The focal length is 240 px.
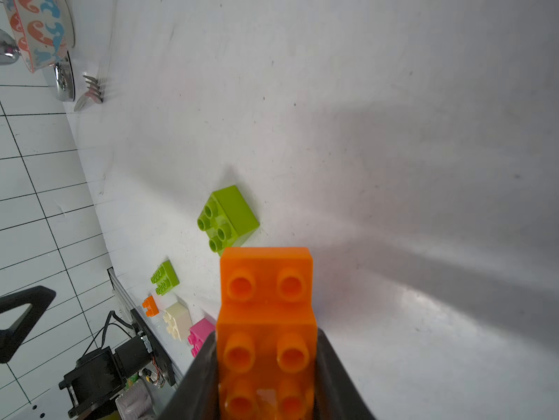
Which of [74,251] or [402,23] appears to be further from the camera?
[74,251]

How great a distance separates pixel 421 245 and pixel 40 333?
88.0cm

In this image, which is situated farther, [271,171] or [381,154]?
[271,171]

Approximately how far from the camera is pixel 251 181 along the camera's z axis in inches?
5.76

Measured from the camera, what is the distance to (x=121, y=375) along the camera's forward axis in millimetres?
422

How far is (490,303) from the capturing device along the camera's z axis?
0.272ft

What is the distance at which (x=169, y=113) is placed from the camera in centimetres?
19.1

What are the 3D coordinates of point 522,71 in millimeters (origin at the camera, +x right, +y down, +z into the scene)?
(63, -34, 65)

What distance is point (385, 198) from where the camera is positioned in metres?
0.096

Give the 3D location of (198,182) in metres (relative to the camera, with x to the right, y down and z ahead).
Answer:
(-0.067, -0.021, 0.189)

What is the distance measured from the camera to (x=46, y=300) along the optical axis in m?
0.186

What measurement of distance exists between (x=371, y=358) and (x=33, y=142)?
2.540 ft

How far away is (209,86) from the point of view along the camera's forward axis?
0.488ft

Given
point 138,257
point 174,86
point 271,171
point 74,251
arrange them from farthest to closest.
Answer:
1. point 74,251
2. point 138,257
3. point 174,86
4. point 271,171

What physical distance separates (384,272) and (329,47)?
90 mm

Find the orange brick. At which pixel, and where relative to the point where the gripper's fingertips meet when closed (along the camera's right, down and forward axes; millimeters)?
[267,291], offset (0, -24, -11)

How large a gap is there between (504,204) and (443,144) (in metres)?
0.024

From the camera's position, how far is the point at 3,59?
0.300 meters
